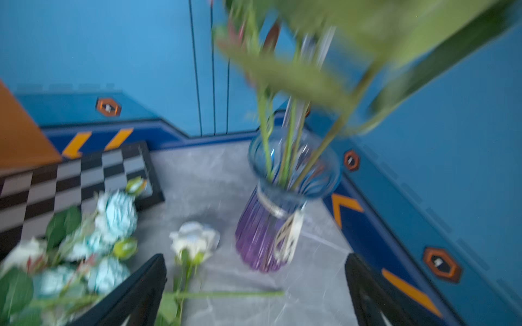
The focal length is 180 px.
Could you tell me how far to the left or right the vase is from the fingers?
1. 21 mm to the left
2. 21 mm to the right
2
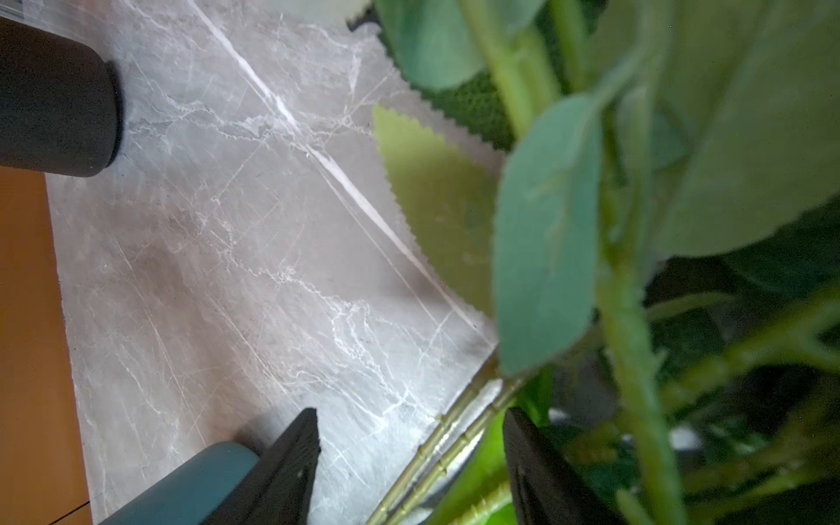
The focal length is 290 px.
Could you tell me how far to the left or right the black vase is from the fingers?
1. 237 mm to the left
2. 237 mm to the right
1
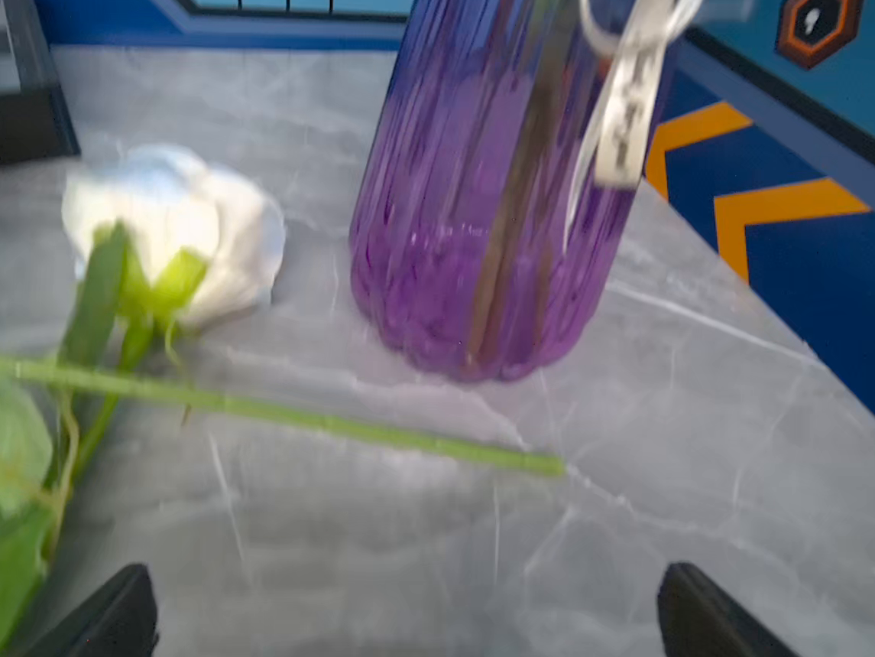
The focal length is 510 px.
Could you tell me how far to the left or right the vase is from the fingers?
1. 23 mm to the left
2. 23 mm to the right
2
